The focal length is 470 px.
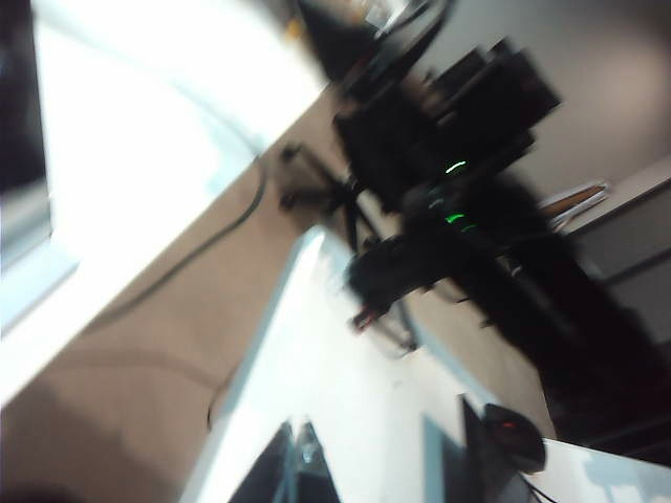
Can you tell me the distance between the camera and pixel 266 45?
27.65 inches

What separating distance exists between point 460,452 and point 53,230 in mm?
410

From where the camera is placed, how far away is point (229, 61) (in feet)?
1.88

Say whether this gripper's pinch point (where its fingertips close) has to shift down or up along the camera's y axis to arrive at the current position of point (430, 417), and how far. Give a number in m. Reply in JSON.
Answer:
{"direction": "down", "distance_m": 0.124}

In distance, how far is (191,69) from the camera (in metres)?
0.49

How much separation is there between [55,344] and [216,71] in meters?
0.39

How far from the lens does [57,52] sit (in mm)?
351

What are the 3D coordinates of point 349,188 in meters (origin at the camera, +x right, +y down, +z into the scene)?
(0.023, -0.279, 2.048)

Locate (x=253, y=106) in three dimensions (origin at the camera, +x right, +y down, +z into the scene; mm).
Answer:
(-106, -170, 554)

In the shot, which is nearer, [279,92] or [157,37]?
[157,37]

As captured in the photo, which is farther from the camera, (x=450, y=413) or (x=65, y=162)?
(x=450, y=413)

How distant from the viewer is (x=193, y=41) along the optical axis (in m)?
0.53

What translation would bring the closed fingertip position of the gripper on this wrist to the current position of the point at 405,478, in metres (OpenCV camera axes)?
(0.058, 0.143, 0.288)

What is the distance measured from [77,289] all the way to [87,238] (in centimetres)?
3.8

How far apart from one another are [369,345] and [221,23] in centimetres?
45.7

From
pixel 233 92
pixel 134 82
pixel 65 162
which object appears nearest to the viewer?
pixel 65 162

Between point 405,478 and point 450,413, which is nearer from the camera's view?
point 405,478

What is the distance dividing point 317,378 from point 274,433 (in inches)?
2.79

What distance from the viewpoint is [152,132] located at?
383 millimetres

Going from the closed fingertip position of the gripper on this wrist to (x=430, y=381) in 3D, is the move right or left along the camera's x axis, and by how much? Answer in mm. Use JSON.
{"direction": "right", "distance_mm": 101}

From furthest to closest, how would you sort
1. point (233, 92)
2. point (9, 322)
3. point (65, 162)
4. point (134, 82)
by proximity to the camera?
point (233, 92) > point (134, 82) > point (65, 162) > point (9, 322)

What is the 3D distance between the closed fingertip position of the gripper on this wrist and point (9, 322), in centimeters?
18.8

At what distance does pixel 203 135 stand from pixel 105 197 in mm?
154

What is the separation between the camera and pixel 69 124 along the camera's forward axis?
1.044 ft

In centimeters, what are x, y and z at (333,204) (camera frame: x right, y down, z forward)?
(-4.6, -21.1, 208.7)

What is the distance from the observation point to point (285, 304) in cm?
38.9

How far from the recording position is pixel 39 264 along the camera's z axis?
0.802 feet
